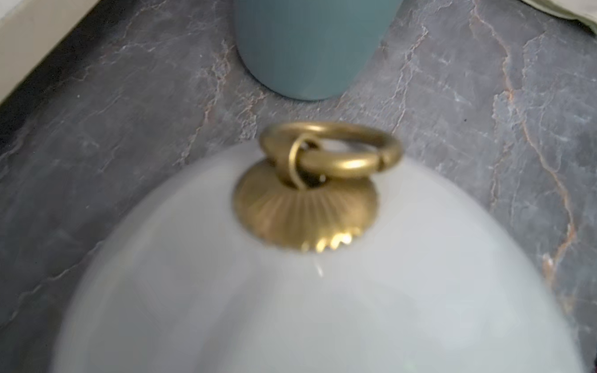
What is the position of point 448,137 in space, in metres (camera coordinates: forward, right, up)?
(0.168, 0.084, 0.026)

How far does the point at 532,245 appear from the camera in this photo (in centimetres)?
15.8

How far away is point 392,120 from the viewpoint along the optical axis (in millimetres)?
164

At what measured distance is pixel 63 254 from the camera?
4.45 inches

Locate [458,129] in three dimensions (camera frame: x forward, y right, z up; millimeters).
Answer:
(172, 92, 32)

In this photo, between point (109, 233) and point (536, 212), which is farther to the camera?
point (536, 212)

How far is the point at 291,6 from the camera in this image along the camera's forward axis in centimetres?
10.6

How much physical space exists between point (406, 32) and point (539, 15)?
12.7 centimetres

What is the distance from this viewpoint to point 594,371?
146mm

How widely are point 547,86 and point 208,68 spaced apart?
0.22m

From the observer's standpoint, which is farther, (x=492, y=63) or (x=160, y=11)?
(x=492, y=63)

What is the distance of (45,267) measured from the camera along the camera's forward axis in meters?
0.11

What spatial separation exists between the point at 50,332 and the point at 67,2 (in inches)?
4.02

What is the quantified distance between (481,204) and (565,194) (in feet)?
0.19

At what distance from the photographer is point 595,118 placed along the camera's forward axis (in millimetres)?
199

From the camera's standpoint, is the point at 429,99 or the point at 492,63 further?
the point at 492,63

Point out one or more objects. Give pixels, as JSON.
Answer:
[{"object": "white canister", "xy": [302, 310]}]

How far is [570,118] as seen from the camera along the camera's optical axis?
7.64 inches
